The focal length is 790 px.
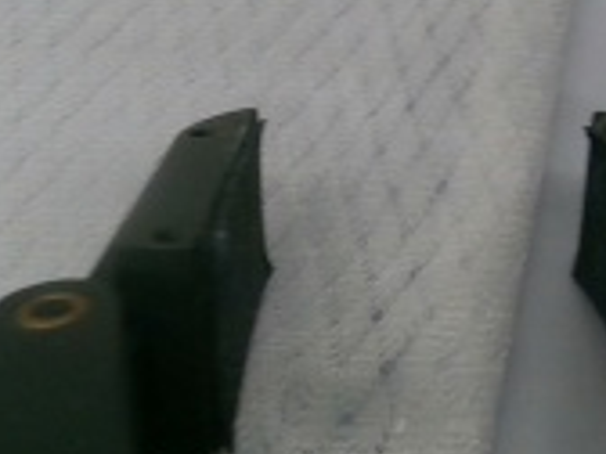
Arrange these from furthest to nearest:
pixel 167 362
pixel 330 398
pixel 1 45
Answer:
1. pixel 1 45
2. pixel 330 398
3. pixel 167 362

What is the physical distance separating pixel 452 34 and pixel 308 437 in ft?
0.21

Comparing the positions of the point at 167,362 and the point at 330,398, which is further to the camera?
the point at 330,398

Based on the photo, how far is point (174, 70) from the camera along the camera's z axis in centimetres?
12.1

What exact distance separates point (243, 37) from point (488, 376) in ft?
0.20

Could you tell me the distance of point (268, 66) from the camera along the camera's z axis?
0.12 metres

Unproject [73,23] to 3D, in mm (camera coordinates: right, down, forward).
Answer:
(-36, -32, 125)

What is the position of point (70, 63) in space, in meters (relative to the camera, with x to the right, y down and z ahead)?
(-0.035, -0.025, 0.122)

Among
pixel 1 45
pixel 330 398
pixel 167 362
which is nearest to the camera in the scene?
pixel 167 362

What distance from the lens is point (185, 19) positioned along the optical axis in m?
0.12

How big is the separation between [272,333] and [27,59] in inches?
2.27

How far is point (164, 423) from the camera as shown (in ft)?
0.24

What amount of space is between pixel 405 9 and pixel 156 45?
1.54 inches

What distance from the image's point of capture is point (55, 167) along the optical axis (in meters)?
0.12

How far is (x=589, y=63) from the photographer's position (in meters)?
0.12

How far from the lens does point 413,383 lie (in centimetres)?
10.4

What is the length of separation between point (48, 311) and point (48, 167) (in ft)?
0.17

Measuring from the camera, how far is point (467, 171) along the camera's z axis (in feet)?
0.37

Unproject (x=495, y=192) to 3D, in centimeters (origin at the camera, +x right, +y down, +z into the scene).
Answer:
(2.8, -0.5, 11.0)

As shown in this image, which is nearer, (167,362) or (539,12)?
(167,362)

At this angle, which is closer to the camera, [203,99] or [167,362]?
[167,362]

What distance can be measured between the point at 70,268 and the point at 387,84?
0.171ft

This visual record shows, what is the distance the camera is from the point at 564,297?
10.5 cm
